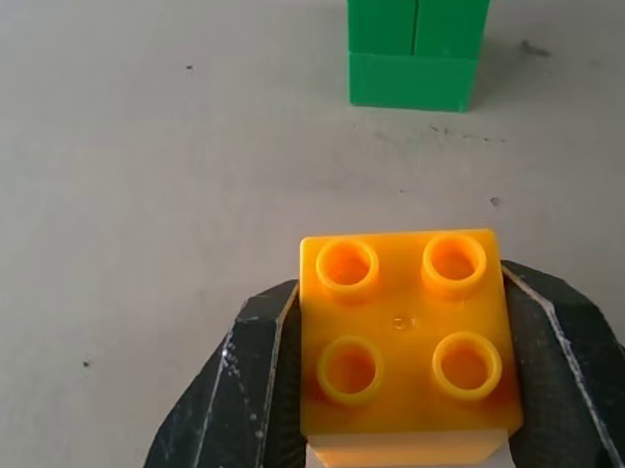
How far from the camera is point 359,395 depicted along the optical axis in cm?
8.2

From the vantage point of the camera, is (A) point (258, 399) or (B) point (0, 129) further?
(B) point (0, 129)

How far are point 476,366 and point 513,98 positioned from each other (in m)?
0.089

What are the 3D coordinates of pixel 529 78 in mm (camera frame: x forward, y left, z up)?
(150, -57, 41)

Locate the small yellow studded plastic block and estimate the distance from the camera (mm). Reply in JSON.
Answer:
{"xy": [407, 347], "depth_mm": 85}

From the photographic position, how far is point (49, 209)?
14.4 centimetres

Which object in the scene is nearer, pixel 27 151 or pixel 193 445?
pixel 193 445

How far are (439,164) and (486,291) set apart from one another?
5.9cm

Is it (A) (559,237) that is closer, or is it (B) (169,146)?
(A) (559,237)

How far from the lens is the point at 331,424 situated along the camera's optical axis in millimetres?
83

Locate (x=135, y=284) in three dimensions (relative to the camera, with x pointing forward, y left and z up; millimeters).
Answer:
(131, 39, -11)

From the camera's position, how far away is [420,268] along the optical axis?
0.091 metres

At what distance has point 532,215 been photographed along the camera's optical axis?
0.422 ft

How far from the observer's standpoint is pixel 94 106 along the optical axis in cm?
15.8

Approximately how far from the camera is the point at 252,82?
157 mm

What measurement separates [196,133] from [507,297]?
3.65 inches

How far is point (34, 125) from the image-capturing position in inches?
6.19

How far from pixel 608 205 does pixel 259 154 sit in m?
0.083
